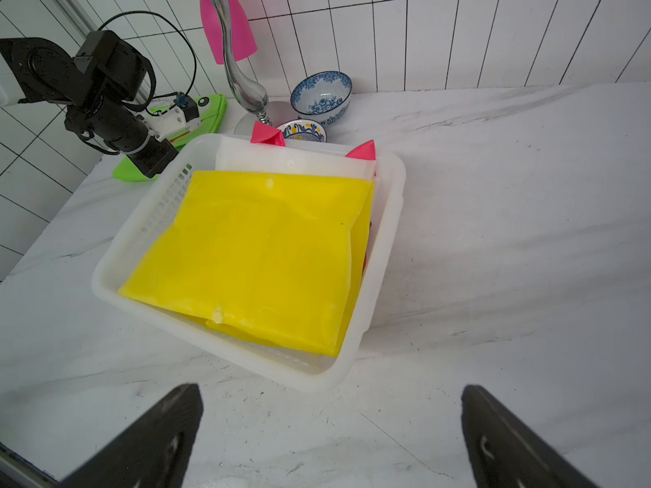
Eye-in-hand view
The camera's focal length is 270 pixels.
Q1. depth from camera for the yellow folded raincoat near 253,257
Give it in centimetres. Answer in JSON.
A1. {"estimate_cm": 31.1}

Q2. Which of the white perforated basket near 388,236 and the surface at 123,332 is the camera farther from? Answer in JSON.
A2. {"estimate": "surface at 123,332"}

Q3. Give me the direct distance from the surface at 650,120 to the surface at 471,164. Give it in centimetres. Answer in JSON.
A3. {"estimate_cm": 25.9}

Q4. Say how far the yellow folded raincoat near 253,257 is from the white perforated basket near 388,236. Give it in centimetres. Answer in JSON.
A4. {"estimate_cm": 15.1}

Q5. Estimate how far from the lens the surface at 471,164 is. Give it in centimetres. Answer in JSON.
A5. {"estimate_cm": 43.0}

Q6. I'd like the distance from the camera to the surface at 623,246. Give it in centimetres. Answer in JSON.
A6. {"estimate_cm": 32.3}

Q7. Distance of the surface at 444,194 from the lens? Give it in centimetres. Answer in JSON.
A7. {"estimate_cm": 41.3}

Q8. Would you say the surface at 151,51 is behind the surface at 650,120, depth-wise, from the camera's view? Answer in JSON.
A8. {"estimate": true}

